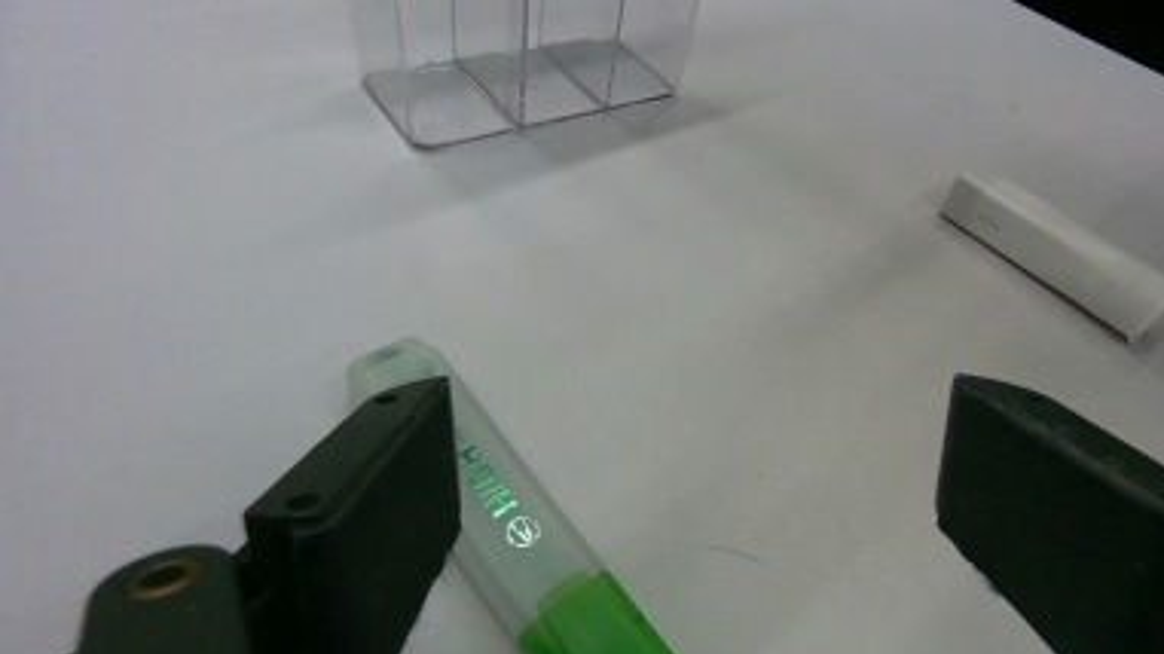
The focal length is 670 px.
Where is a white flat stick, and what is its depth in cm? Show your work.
Pixel: (1061, 258)
Opposite edges: (948, 190), (1163, 318)
Size in pixels = sqrt((1163 - 948)^2 + (318 - 190)^2) = 250 px
Actual size: about 9.0 cm
Depth = focal length * actual size / size in pixels = 670 * 9.0 / 250 = 24.1 cm
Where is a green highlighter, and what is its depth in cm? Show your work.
Pixel: (527, 557)
Opposite edges: (477, 592), (569, 521)
Size in pixels = sqrt((569 - 477)^2 + (592 - 521)^2) = 116 px
Actual size: about 2.5 cm
Depth = focal length * actual size / size in pixels = 670 * 2.5 / 116 = 14.4 cm
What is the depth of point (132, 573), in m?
0.06
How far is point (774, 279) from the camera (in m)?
0.24
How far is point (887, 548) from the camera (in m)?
0.17
